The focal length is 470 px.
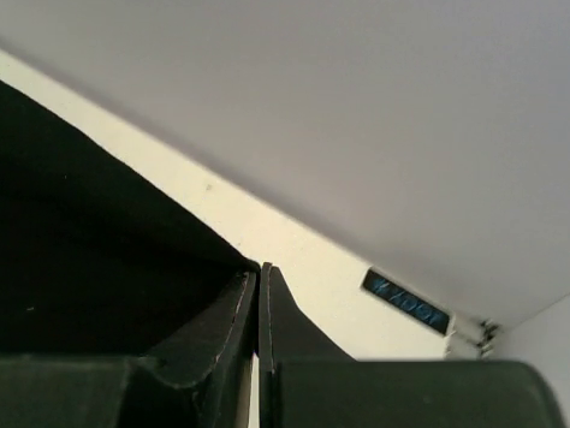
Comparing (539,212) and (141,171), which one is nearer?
(539,212)

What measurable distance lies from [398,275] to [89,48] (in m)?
0.44

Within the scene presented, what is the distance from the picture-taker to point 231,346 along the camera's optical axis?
0.08 metres

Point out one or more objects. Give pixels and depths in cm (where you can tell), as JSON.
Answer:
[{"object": "blue label", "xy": [405, 301], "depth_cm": 54.1}, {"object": "cloth", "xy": [15, 230]}]

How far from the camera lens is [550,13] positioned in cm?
32.6

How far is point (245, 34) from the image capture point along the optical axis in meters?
0.44

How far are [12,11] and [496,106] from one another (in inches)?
21.08

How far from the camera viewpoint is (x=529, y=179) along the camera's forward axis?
16.35 inches

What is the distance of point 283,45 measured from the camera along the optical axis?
16.85 inches

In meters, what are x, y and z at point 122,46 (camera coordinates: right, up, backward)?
(-0.176, 0.181, -0.509)

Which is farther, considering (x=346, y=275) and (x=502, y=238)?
(x=346, y=275)

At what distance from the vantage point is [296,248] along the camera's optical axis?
542mm

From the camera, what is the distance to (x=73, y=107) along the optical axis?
1.867 ft

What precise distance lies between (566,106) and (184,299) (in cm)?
34.0

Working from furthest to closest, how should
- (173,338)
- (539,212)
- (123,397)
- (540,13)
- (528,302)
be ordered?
1. (528,302)
2. (539,212)
3. (540,13)
4. (173,338)
5. (123,397)

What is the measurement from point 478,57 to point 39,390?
39.5 centimetres

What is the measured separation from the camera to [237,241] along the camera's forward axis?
52.5cm

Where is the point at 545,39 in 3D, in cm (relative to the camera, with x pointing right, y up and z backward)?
(18.5, 12.4, -33.7)
